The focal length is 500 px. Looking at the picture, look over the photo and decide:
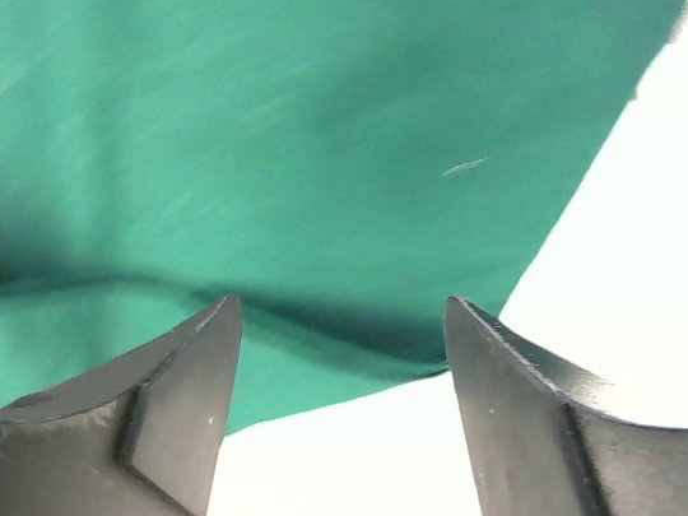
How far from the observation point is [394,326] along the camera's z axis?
0.233 metres

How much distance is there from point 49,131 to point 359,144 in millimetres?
126

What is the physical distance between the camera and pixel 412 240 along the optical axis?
8.24 inches

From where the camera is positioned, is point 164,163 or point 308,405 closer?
point 164,163

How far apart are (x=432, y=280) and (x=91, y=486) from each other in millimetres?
172

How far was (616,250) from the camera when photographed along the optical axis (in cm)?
20.3

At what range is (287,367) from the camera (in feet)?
0.829

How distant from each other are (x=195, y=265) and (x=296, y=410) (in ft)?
0.321

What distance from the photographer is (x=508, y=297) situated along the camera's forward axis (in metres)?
0.219

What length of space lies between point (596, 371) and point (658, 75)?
0.451 feet

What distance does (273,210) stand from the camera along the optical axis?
209 millimetres

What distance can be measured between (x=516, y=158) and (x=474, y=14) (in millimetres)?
53

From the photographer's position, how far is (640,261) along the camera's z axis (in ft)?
0.672

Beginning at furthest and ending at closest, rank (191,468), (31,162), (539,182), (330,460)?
(330,460) → (31,162) → (539,182) → (191,468)

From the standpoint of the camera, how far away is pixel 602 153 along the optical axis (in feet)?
0.597

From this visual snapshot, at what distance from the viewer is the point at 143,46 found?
0.179m

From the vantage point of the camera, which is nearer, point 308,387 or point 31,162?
point 31,162

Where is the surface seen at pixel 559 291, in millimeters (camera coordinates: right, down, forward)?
(94, 14, 216)

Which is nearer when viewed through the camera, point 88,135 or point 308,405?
point 88,135

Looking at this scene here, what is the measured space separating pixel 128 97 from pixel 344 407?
183mm

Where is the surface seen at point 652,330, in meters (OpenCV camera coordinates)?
(0.139, 0.033, 0.223)

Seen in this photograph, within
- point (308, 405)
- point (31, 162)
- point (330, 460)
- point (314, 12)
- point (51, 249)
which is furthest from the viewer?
point (330, 460)

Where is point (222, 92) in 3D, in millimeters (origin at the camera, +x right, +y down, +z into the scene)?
(-45, -62, 185)
